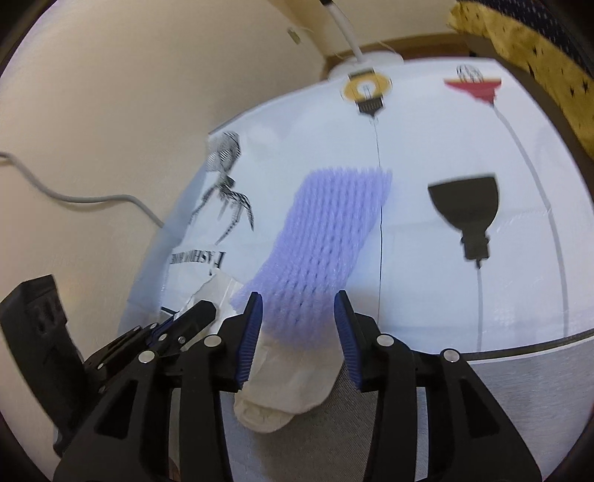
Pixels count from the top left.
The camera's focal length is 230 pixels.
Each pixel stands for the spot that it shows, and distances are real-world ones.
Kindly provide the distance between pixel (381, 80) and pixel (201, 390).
0.313 m
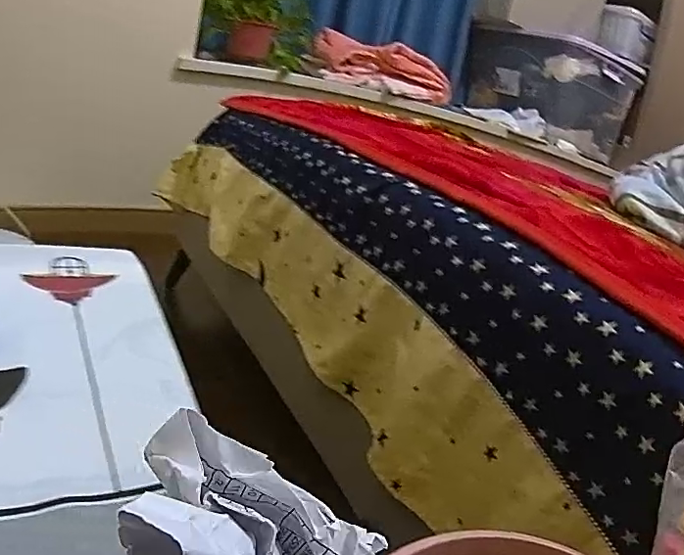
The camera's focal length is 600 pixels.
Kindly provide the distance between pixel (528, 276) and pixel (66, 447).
0.333 m
